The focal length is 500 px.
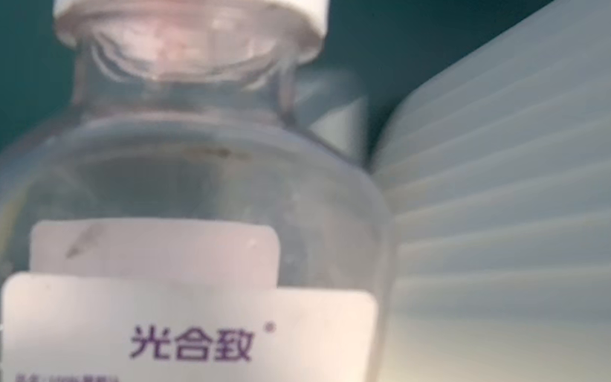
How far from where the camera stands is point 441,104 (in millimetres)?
305

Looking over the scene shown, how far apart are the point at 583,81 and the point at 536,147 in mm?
24

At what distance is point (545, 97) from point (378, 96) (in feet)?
0.409

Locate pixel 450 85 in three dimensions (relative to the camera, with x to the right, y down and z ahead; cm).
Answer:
(6.8, -4.7, 30.7)

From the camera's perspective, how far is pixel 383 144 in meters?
0.335

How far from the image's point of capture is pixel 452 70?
32.2 cm

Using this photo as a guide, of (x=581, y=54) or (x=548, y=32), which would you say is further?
(x=548, y=32)

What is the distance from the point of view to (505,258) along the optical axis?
212 mm

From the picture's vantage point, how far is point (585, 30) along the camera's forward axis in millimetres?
243

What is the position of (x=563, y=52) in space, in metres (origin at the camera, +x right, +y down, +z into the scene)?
(0.093, -0.046, 0.246)

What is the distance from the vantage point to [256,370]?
7.0 centimetres

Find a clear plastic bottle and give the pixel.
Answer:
(173, 337)

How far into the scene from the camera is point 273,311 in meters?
0.071

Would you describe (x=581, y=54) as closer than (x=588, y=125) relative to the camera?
No

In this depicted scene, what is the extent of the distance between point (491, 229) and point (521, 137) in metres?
0.037

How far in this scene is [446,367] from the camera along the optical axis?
0.725 feet

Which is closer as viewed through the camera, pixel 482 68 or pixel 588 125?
pixel 588 125

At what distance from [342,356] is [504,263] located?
0.491ft
